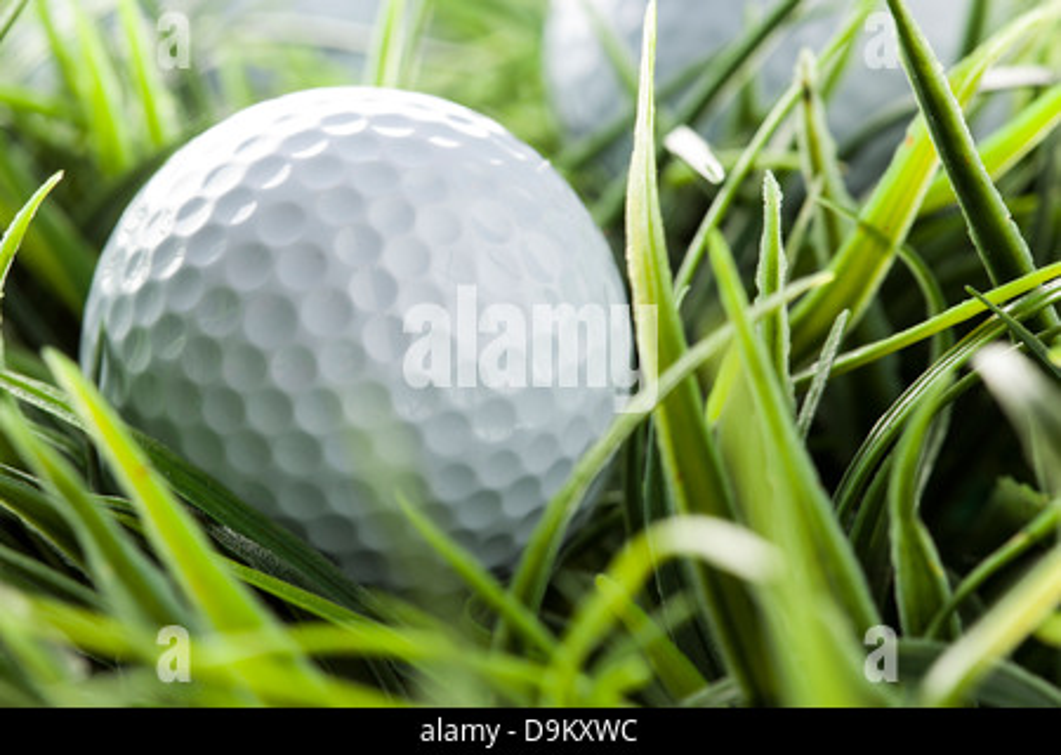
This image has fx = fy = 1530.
1. In this photo, does the sunlit grass blade at (791, 522) lie less than 6cm from the point the shot was taken from?
No
2. Work out how far the grass blade at (180, 536) is from the camera's viewpoint. [cm]
9.3cm
3. Of the two, the spot at pixel (163, 612) and the spot at pixel (385, 499), which one is farther back?
The spot at pixel (385, 499)
4. How far into the scene is the golf ball at (364, 324), counting from the camera? [cm]
12.4cm
5. Determine whether the spot at pixel (451, 508) is positioned farther from the camera than the spot at pixel (1, 197).
No
